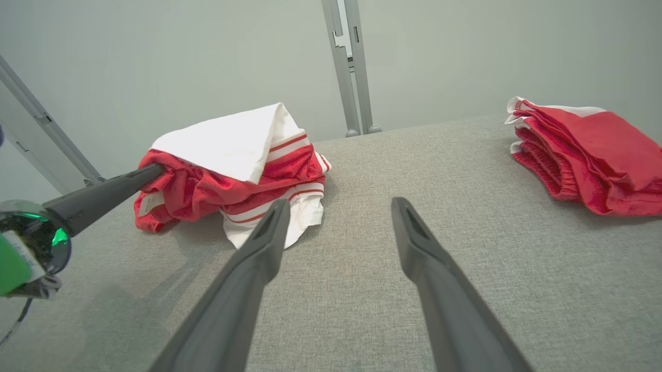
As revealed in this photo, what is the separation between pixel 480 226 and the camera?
0.236m

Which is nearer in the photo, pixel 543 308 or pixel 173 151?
pixel 543 308

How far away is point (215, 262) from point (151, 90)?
2.368ft

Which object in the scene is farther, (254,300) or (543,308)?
(543,308)

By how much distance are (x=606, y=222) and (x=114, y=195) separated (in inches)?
16.02

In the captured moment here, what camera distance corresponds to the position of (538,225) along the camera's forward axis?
223 mm

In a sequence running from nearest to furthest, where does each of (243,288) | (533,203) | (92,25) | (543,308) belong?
(243,288) → (543,308) → (533,203) → (92,25)

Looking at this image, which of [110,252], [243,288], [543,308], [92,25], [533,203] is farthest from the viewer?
[92,25]

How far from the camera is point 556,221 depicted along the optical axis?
0.222 m

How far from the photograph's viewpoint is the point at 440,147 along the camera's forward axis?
361 mm

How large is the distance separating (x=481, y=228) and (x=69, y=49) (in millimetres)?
1073

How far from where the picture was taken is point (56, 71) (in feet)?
2.352

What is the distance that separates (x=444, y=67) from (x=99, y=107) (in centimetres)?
103.7

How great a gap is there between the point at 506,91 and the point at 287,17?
601mm

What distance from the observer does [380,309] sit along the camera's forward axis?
0.197 metres

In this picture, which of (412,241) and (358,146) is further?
(358,146)

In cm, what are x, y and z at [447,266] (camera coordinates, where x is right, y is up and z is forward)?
(3.5, -2.4, 7.6)

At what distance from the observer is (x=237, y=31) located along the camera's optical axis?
25.00 inches

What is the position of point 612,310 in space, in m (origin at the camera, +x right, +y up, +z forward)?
(0.192, -0.085, 0.162)

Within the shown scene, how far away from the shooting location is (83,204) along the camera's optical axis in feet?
0.550

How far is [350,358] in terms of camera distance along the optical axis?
0.582 feet

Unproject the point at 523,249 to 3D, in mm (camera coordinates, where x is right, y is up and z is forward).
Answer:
(161, -53, 209)

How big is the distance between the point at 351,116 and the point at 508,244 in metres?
0.603
